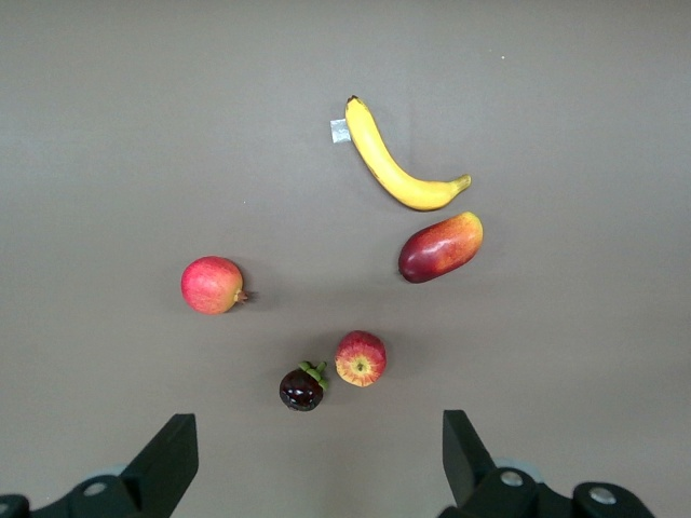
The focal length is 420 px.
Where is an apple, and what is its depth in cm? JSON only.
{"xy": [362, 359], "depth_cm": 54.5}
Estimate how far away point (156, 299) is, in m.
0.602
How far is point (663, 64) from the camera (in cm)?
52.7
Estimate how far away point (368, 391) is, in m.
0.614
